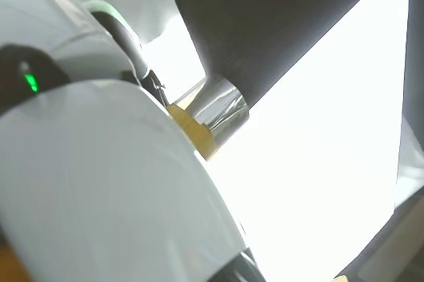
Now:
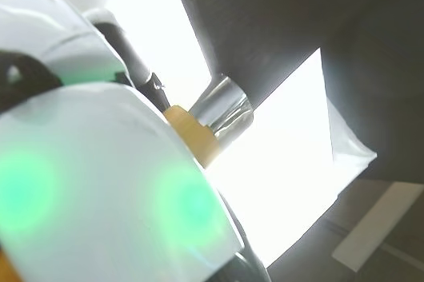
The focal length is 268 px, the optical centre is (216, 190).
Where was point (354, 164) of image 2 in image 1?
[417, 178]
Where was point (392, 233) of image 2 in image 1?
[420, 253]
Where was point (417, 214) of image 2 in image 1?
out of view
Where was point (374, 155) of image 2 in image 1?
out of view
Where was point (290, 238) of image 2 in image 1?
[348, 256]
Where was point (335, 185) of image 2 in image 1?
[396, 200]
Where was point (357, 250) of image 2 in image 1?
[384, 270]
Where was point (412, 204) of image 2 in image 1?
out of view
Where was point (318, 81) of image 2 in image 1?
[397, 85]
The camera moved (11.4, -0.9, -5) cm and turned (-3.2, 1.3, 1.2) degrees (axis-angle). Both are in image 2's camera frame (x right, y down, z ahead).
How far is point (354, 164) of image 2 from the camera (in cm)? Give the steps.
Same point in image 1: (417, 178)
Lens distortion: too large to triangulate
Depth ≈ 70.1 cm
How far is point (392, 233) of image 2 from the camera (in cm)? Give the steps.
Same point in image 1: (420, 253)
Lens distortion: too large to triangulate
Depth ≈ 207.8 cm
